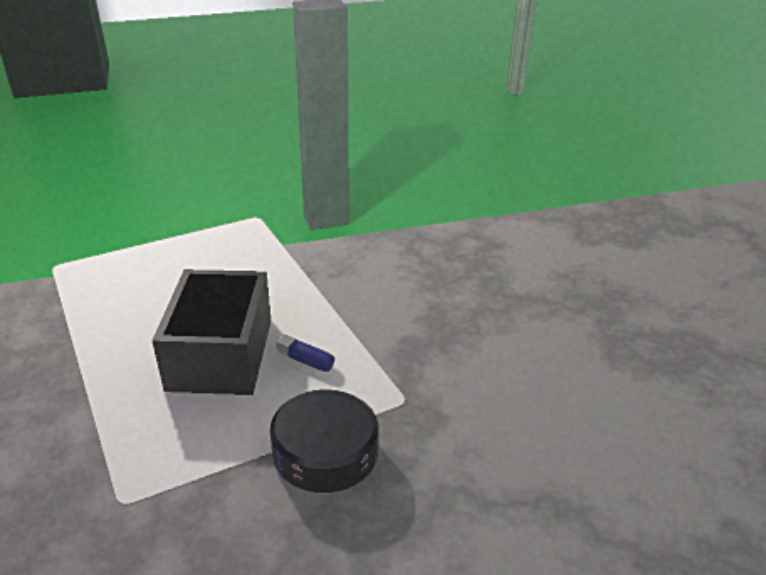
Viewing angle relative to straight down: 55°
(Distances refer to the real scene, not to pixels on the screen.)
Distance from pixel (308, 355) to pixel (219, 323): 11 cm
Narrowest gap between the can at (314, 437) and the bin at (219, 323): 5 cm
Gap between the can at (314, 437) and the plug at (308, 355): 5 cm
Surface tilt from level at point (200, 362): 90°
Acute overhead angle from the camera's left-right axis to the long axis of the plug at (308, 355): 30°
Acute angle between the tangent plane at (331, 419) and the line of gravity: 90°
